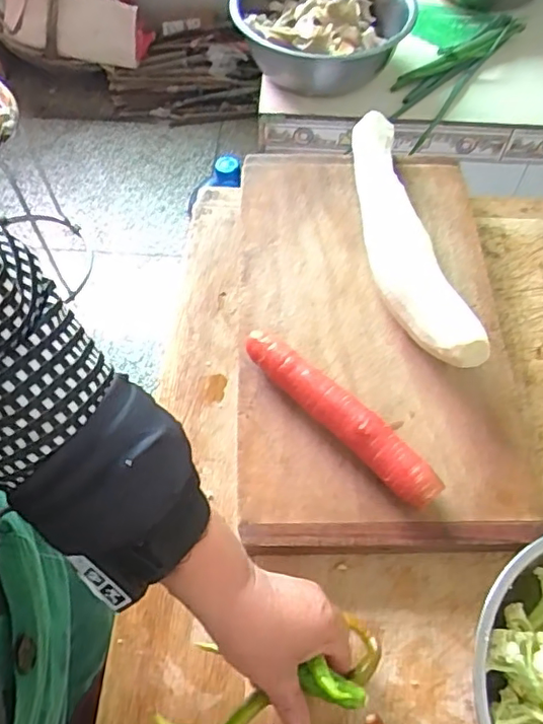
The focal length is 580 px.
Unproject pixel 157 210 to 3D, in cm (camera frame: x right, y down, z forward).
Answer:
(-33.5, -44.5, 170.7)

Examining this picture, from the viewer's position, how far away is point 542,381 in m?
0.549

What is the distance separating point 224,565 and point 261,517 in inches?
4.46

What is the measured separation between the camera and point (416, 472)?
0.432 metres

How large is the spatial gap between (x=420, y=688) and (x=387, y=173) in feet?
1.501

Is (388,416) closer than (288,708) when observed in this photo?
No

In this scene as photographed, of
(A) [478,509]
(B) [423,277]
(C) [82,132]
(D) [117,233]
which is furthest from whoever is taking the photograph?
(C) [82,132]

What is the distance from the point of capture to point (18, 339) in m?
0.279

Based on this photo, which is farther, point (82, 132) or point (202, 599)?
point (82, 132)

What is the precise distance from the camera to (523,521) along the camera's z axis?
447 mm

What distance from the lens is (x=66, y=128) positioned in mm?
1920

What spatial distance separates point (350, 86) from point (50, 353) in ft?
2.528

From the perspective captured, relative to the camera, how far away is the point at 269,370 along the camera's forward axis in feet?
1.609

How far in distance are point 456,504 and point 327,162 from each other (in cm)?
38.8

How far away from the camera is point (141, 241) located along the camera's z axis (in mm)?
1653

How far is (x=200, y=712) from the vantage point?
413 mm

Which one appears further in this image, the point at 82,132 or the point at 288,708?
the point at 82,132

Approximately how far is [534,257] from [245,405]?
359 mm

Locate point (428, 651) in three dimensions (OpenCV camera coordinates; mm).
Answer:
(117, 217, 435)

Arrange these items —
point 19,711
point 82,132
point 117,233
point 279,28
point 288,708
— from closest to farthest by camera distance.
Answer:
point 19,711 < point 288,708 < point 279,28 < point 117,233 < point 82,132

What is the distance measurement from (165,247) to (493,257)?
117.2cm

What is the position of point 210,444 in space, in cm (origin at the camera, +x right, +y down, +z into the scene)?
(-5.4, 7.3, 51.4)

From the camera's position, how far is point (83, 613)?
517 millimetres
